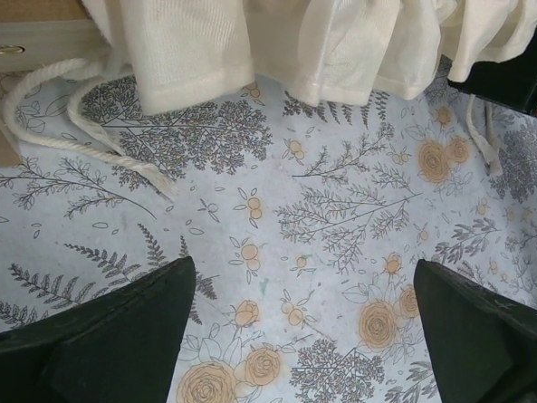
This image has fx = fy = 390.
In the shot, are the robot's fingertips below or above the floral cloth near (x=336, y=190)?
Below.
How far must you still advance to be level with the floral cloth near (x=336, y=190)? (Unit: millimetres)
Roughly 151 millimetres.
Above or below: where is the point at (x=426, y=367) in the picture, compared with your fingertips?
Below.
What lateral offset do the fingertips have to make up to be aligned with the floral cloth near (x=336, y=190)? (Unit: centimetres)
2.4 centimetres to the right.
